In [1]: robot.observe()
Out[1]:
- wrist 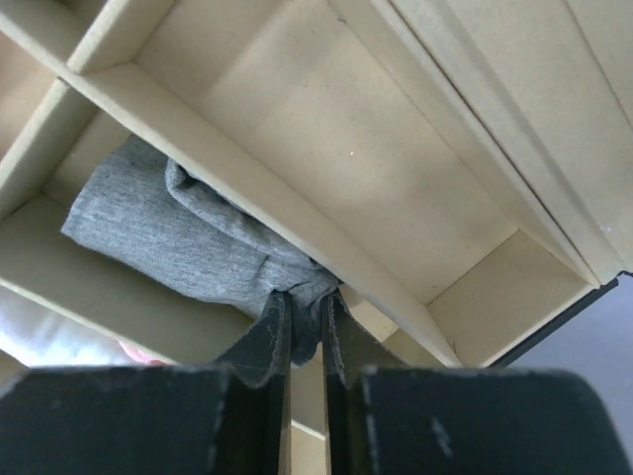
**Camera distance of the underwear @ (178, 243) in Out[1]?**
11.5 centimetres.

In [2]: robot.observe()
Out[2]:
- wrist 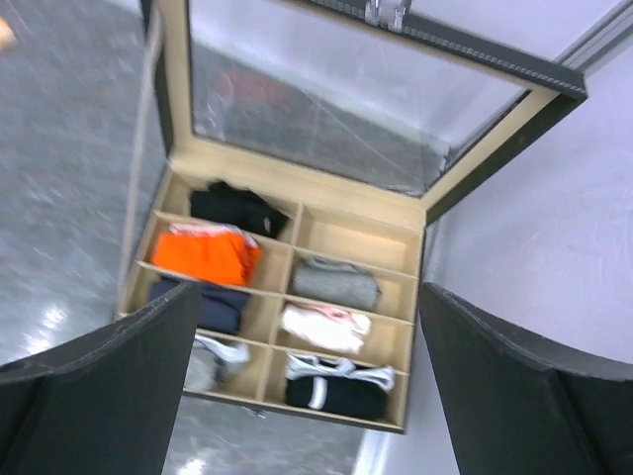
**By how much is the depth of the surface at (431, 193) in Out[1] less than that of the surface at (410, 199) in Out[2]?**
34.0 centimetres.

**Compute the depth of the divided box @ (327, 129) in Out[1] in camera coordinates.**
14.0 centimetres.

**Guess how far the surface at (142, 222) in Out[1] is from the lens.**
11.1 centimetres.

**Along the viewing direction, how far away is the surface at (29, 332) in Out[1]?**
11.9 centimetres.

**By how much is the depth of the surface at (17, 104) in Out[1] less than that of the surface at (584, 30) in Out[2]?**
28.6 centimetres.

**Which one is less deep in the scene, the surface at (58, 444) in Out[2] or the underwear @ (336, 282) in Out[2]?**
The surface at (58, 444) in Out[2].

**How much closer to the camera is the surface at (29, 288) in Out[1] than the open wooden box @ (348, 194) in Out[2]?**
38.7 centimetres.

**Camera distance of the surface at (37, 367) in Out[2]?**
7.4 centimetres.

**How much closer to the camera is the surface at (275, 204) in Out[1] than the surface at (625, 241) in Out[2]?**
17.7 centimetres.

